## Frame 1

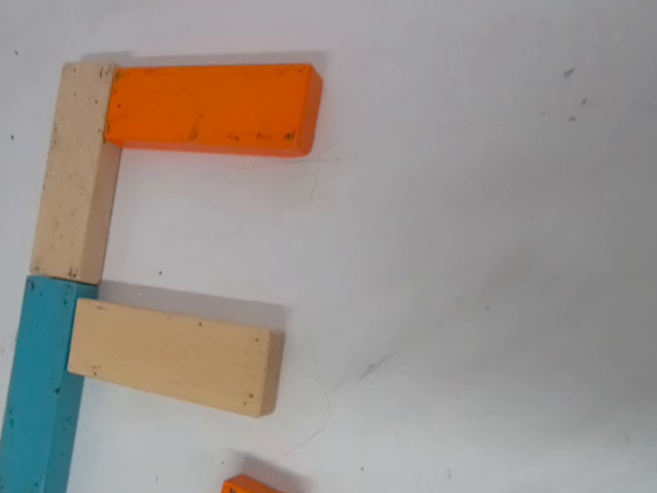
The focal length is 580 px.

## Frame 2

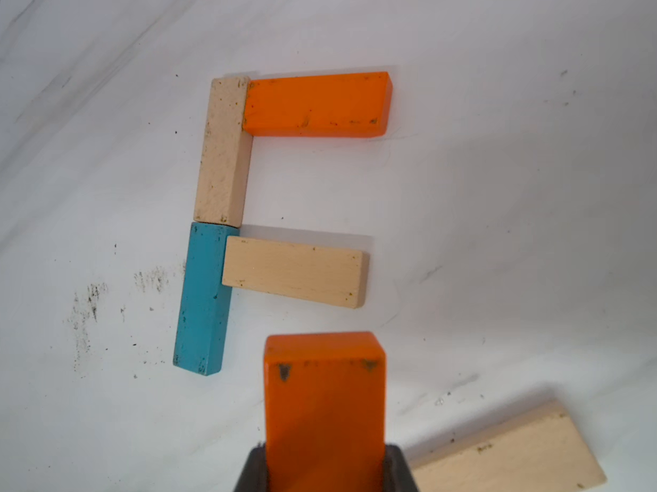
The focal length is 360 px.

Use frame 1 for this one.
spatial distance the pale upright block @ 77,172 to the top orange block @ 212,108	66 millimeters.
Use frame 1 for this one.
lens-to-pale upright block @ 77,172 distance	246 millimeters.
